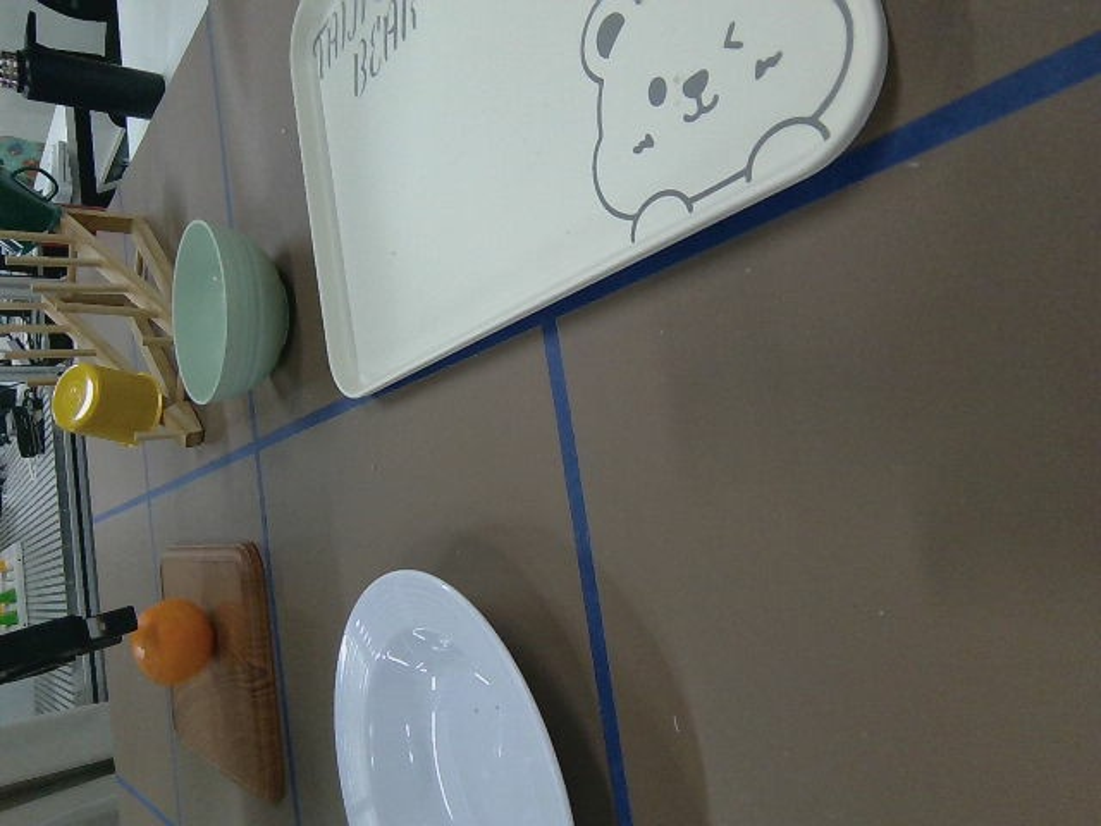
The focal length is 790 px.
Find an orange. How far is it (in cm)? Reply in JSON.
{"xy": [174, 637], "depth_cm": 71.7}
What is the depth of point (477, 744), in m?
0.410
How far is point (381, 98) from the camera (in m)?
0.462
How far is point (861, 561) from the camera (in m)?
0.245
